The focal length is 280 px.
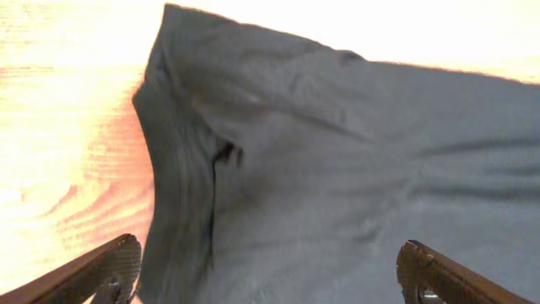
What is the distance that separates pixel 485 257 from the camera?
289 mm

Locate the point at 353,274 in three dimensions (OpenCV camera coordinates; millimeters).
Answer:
(79, 118, 264)

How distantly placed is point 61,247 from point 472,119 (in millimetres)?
378

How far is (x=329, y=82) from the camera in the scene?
0.751 ft

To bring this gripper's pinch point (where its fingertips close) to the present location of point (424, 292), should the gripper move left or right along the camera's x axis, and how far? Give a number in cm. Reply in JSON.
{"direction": "right", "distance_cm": 4.7}

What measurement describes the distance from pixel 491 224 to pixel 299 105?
0.788 ft

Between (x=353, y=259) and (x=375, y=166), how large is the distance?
0.092 metres

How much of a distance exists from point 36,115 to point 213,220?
15.5 cm

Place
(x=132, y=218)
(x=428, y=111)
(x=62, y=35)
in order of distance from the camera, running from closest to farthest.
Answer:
(x=62, y=35) < (x=132, y=218) < (x=428, y=111)

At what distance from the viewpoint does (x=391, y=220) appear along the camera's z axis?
10.26 inches

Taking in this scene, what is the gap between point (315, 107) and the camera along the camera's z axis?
0.758ft

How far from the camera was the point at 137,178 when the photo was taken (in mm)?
220

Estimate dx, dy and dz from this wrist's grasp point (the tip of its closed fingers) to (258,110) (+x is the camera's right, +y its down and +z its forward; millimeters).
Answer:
(-10, -68, 129)

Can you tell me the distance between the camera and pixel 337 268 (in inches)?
10.26

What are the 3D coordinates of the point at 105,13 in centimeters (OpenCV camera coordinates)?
(-12.0, -10.0, 19.5)

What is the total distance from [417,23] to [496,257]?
259 mm

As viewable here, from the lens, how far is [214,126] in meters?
0.221

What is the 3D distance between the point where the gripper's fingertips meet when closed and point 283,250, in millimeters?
163

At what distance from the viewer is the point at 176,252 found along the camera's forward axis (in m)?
0.236

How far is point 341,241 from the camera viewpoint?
0.256 metres

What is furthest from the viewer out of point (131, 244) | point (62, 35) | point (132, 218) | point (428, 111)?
point (428, 111)

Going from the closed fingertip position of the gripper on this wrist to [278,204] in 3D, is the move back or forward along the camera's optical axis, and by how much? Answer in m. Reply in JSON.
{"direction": "forward", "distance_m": 0.145}

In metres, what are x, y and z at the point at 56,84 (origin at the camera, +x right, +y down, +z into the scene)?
(-0.157, -0.050, 0.199)

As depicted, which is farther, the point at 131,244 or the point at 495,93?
the point at 495,93

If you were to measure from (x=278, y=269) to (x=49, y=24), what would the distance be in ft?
0.863

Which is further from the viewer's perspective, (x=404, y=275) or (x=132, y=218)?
(x=132, y=218)
